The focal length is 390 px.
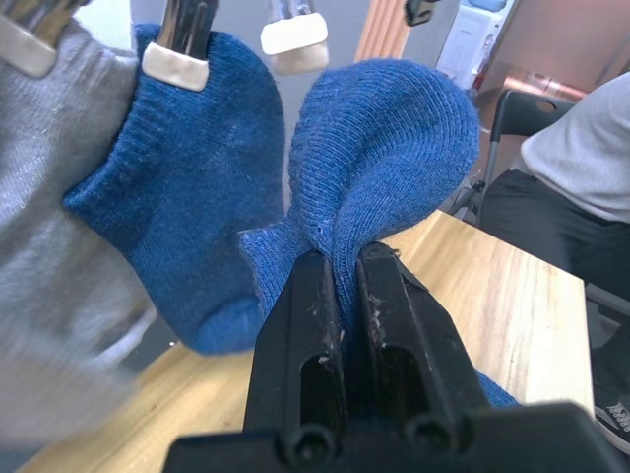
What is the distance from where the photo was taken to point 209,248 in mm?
171

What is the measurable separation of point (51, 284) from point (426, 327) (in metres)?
0.129

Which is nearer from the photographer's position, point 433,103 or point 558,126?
point 433,103

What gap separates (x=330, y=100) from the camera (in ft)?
0.341

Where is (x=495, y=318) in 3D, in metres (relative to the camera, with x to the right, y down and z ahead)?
(0.177, 0.082, 0.379)

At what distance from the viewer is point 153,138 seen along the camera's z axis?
0.134 metres

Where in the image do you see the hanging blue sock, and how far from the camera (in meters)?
[186, 187], 0.154 meters

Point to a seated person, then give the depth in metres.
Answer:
(582, 167), 0.879 metres

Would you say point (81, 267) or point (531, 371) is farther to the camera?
point (531, 371)

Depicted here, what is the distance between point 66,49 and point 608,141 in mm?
1033

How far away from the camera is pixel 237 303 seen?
0.659 ft

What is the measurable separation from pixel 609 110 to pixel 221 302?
0.978 metres

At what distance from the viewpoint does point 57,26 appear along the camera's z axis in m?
0.106

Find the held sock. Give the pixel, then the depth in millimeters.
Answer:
(395, 137), 98 millimeters

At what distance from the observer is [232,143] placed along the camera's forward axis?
15.9cm

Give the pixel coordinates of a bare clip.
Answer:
(295, 33)

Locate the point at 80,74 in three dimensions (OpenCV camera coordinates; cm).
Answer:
(-6.8, -4.7, 11.2)

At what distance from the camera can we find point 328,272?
0.085 m

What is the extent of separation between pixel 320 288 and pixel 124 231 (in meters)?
0.100

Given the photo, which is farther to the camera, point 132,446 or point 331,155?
point 132,446

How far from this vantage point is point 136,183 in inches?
5.45
